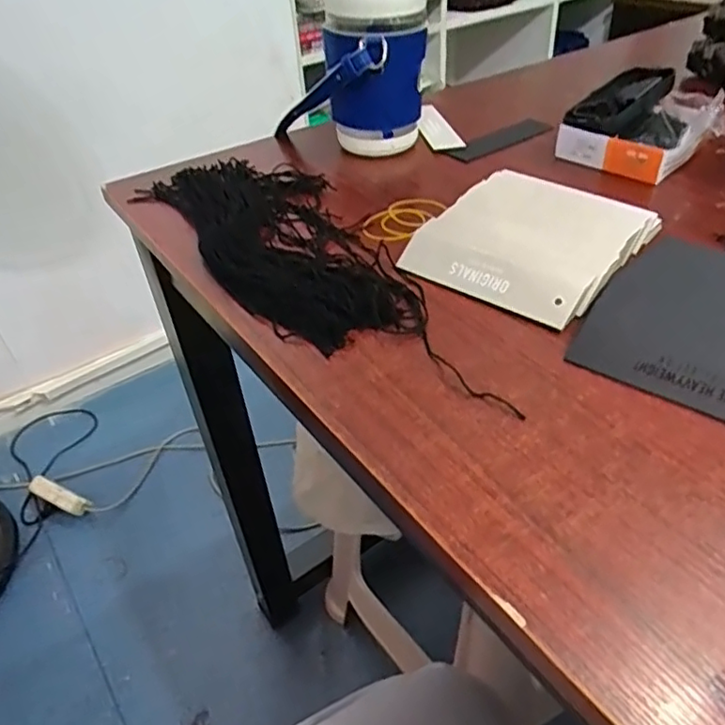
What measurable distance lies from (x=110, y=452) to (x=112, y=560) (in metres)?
0.27

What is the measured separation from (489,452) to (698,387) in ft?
0.39

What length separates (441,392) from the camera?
0.34 metres

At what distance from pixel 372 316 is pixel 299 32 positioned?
1.31 m

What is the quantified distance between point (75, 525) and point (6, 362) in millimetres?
391

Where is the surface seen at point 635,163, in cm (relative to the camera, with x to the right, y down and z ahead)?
(23.3, -16.9, 52.6)

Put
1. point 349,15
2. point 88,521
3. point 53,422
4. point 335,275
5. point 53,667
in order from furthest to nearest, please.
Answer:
point 53,422 > point 88,521 > point 53,667 > point 349,15 > point 335,275

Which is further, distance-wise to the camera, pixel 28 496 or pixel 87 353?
pixel 87 353

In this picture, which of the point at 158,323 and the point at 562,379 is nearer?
the point at 562,379

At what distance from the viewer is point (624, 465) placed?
0.965 ft

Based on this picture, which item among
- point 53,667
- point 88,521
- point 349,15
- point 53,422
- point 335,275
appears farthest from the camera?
point 53,422

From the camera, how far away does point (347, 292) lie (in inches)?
15.67

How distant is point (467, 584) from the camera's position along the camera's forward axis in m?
0.26

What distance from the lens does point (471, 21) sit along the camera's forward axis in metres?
1.83

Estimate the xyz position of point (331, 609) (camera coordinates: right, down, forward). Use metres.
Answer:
(-0.048, 0.385, 0.960)

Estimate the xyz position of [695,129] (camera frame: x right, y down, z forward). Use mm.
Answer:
(293, -205, 542)

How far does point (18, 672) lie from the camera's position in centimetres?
99.0

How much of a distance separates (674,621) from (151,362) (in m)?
1.43

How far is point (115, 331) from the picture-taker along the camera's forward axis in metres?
1.43

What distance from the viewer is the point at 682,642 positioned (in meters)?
0.23

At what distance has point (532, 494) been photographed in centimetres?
28.4

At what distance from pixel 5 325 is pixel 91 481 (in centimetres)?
35.8

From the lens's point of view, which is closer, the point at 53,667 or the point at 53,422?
the point at 53,667
